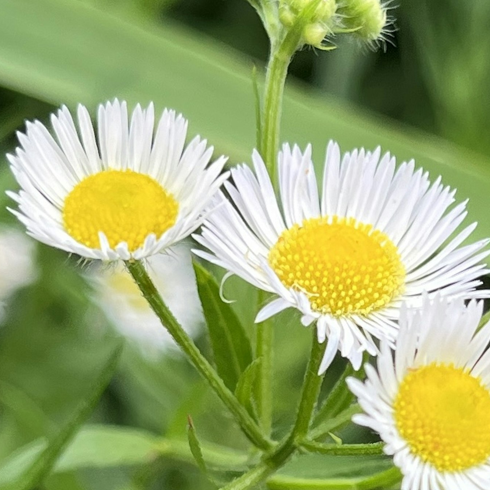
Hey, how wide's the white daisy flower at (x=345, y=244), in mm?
About 16 mm across.
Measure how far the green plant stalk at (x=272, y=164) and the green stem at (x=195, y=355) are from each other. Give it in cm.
Roughly 1.3 cm in a straight line.
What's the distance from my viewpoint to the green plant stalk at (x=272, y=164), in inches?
The camera is 3.8 in from the green plant stalk at (x=272, y=164).
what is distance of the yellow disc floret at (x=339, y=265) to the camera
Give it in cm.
It's 9.2 cm away.
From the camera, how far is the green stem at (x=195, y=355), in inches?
About 3.6 in from the camera.
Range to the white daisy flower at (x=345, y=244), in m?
0.094 m or so.
